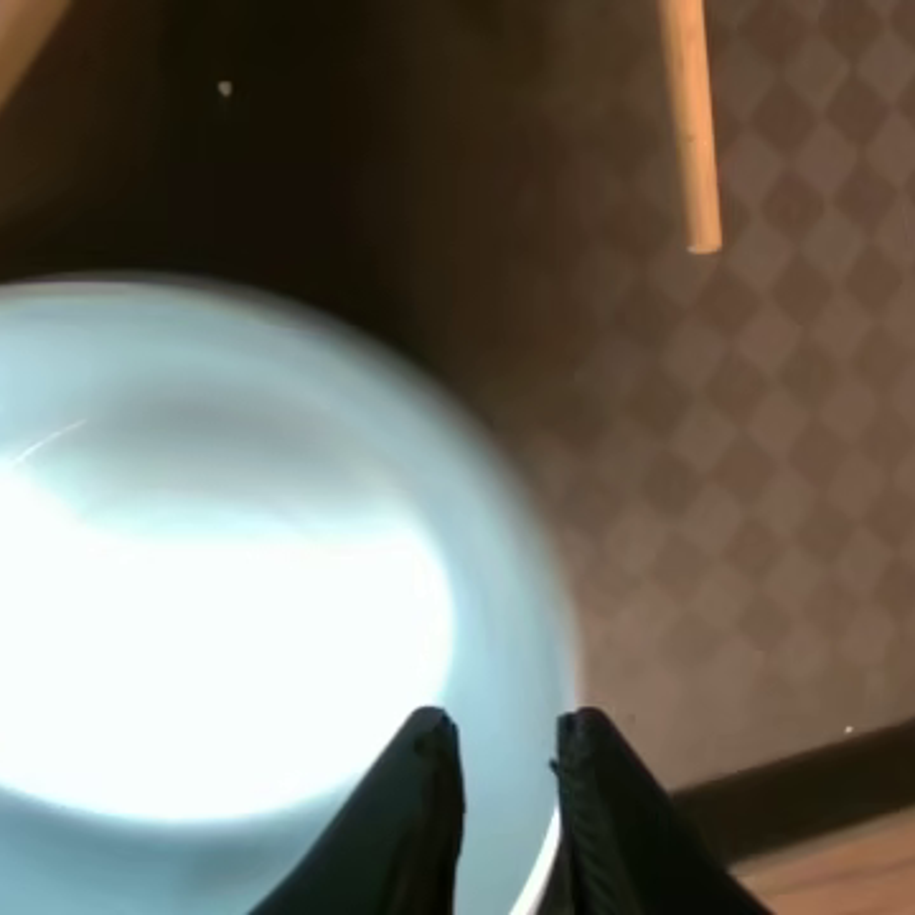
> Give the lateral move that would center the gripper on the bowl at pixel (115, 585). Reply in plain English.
With respect to the gripper tips, the lateral displacement of the bowl at pixel (115, 585) is 0.064 metres left.
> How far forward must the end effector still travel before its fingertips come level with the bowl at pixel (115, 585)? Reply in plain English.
The bowl at pixel (115, 585) lies ahead of the gripper tips, along the gripper axis, by 0.044 metres.
